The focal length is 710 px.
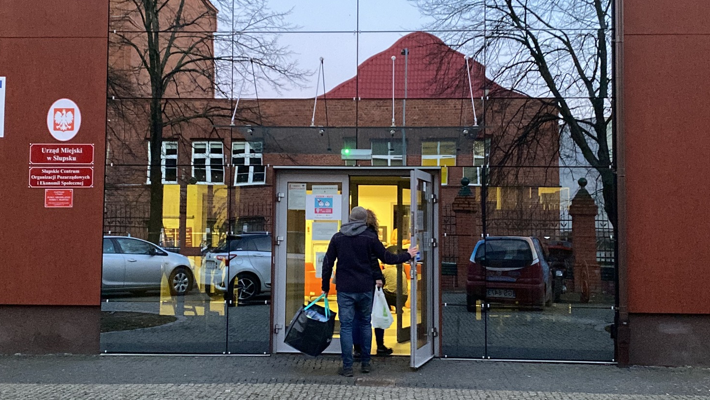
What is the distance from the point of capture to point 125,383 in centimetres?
722

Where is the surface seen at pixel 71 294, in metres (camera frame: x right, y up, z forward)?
(-3.47, -1.16, 8.61)

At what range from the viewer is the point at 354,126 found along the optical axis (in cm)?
878

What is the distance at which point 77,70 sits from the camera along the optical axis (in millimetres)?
8721

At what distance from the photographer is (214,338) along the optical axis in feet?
28.7

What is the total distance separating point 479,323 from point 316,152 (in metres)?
2.89

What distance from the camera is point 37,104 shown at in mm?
8711

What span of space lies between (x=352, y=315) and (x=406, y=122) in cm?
256

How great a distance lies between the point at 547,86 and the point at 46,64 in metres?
6.24

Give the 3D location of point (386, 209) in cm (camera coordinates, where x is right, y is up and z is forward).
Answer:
(42, -12, 937)

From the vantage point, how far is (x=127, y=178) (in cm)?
876

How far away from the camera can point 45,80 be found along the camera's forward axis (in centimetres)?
872

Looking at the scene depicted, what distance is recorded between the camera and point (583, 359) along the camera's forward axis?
28.2ft

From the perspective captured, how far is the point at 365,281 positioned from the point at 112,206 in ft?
11.2

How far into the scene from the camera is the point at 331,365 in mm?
8186

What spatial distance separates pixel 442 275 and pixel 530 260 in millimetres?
1073

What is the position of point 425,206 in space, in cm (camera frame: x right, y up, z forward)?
(85, -8, 848)

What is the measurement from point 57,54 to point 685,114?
25.2 ft
